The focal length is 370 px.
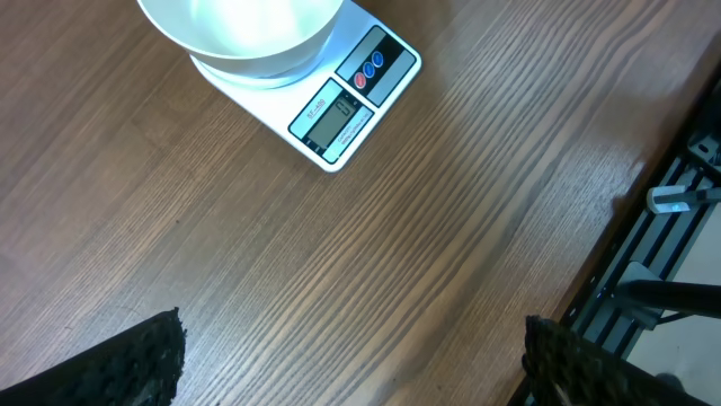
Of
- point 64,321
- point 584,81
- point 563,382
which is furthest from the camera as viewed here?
point 584,81

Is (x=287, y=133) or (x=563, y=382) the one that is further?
(x=287, y=133)

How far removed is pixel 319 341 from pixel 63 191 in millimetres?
278

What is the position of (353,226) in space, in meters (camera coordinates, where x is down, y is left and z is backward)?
(0.021, 0.008, -0.354)

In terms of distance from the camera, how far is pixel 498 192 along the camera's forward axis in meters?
0.37

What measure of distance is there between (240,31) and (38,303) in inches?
12.05

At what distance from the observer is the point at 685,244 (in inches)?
13.99

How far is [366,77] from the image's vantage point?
354 mm

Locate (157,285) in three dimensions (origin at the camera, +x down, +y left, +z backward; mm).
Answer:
(75, 188, -334)

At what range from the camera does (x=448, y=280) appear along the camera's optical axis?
35.3 centimetres

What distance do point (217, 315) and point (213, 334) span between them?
0.02 metres

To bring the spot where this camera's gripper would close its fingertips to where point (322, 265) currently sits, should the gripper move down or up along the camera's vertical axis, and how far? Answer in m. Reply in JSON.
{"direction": "down", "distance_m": 0.024}

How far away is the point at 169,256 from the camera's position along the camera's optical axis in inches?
13.31

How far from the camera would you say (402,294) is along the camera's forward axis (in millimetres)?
348

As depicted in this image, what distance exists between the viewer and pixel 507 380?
34.4cm

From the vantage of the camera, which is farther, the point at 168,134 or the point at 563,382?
the point at 168,134

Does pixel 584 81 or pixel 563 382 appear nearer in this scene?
pixel 563 382

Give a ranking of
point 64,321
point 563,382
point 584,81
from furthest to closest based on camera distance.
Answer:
point 584,81 > point 64,321 > point 563,382

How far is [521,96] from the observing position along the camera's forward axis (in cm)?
38.4

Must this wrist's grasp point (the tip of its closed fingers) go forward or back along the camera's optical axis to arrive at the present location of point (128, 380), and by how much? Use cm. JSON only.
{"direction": "back", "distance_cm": 2.1}

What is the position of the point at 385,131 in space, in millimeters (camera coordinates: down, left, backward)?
(-73, -24, -369)

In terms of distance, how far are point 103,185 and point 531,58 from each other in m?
0.45

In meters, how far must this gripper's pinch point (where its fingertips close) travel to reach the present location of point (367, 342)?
0.26

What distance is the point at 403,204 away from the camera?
0.36 meters

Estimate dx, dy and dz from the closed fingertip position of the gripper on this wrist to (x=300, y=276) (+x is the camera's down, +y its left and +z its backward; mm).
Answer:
(35, 57, -248)

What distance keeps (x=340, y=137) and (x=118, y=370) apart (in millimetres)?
293

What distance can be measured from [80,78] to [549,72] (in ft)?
1.57
